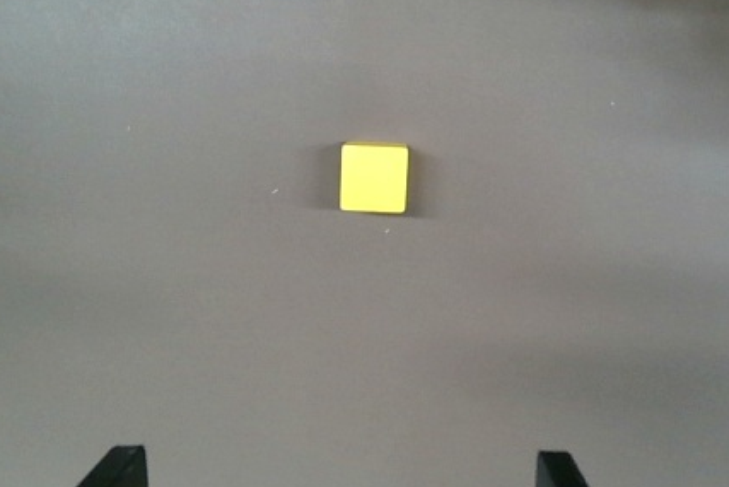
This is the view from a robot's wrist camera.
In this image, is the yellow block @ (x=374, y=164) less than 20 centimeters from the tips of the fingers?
No.
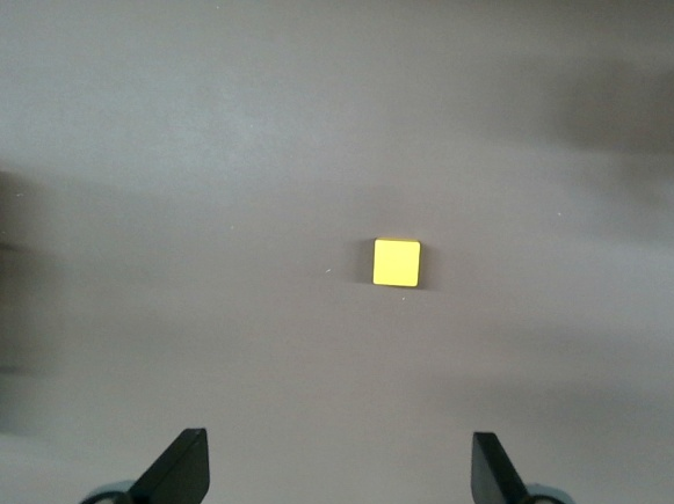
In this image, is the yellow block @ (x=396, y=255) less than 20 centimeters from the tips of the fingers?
No.
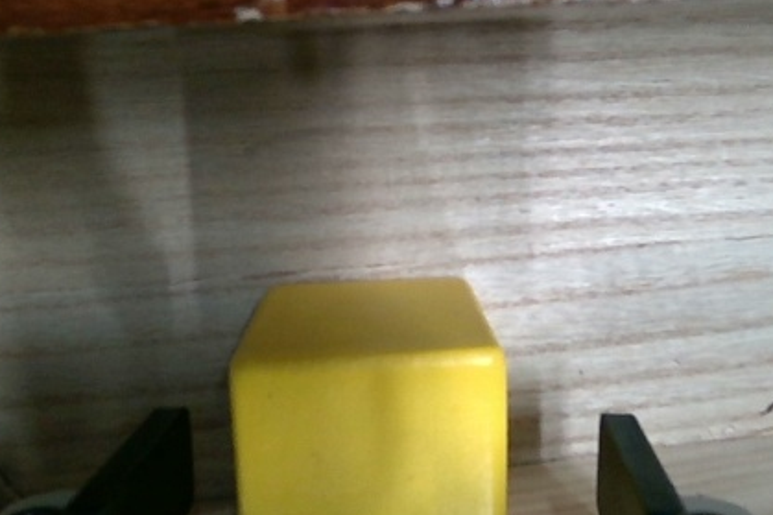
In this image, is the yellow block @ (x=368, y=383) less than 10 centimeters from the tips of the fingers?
Yes.
